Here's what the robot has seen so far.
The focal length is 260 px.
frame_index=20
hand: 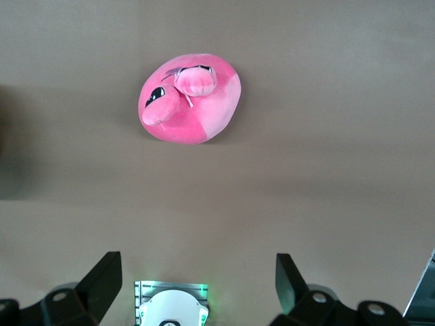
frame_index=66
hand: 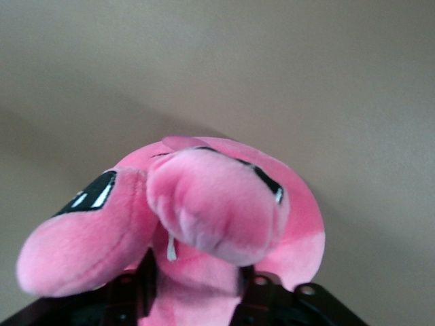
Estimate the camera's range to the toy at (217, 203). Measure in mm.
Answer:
Close to 115 millimetres.
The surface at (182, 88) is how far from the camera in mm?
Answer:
Estimated at 252 millimetres.
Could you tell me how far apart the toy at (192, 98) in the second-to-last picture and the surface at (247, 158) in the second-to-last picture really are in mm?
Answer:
The distance is about 239 millimetres.
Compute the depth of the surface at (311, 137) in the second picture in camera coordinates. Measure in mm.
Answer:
I'd say 246 millimetres.
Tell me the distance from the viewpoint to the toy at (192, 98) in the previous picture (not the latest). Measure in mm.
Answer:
About 377 millimetres from the camera.
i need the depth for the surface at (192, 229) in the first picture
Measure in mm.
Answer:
Roughly 640 millimetres from the viewpoint.
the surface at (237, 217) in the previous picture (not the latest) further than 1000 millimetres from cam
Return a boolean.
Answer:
false
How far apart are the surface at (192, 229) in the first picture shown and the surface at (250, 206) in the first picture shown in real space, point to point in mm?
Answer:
About 152 millimetres.
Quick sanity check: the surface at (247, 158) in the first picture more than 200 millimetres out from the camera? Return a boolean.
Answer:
true
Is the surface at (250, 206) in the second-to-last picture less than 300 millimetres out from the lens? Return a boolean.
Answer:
false
